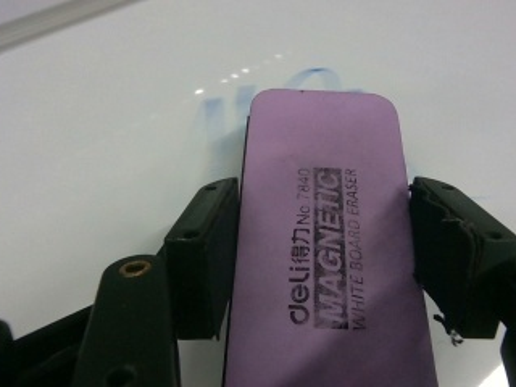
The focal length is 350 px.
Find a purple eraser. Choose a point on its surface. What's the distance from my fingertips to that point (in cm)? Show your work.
Where the fingertips would meet: pixel (321, 217), depth ≈ 11.4 cm
Purple eraser: pixel (328, 316), depth ≈ 7.8 cm
Ahead = object depth − fingertip depth = 7.8 − 11.4 = -3.6 cm
Right of the fingertips ≈ -0.2 cm
Down from the fingertips ≈ 2.0 cm
Total distance = √(ahead² + right² + down²) = √((-3.6)² + (-0.2)² + 2.0²) = 4.1 cm
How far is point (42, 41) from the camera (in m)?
0.165
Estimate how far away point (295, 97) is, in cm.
10.6
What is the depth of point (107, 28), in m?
0.172
